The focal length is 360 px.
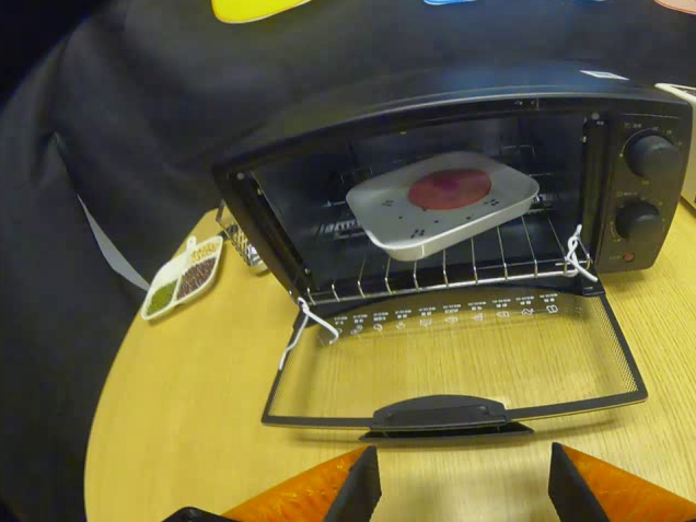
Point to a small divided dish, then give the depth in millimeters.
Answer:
(184, 279), 486 millimeters

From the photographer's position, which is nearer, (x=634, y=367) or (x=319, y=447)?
(x=634, y=367)

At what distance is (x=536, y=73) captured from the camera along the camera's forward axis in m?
0.22

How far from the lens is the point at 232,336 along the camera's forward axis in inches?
14.88

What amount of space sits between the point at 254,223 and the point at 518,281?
0.660 ft

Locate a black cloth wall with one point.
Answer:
(120,106)

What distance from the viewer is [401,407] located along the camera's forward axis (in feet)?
0.65

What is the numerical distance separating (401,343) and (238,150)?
21.5 cm

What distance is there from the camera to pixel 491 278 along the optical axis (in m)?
0.24

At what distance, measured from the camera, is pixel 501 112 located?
162 mm

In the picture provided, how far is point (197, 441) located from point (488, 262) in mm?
323

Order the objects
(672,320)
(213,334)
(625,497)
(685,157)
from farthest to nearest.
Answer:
(213,334) → (672,320) → (685,157) → (625,497)

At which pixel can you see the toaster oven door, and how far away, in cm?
(449, 363), 25.6 cm

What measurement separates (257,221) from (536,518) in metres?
0.28

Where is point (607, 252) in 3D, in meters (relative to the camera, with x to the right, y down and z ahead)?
(0.200, -0.016, 0.229)

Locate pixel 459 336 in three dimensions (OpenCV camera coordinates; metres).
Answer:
(0.089, 0.070, 0.275)

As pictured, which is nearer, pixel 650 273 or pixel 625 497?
pixel 625 497

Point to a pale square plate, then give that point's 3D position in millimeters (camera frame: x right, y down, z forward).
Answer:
(442, 205), at (76, -55, 291)

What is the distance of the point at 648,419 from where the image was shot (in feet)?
0.48

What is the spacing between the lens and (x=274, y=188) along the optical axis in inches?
10.13

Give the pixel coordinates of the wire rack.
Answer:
(460,265)

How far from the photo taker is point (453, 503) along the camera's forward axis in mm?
164
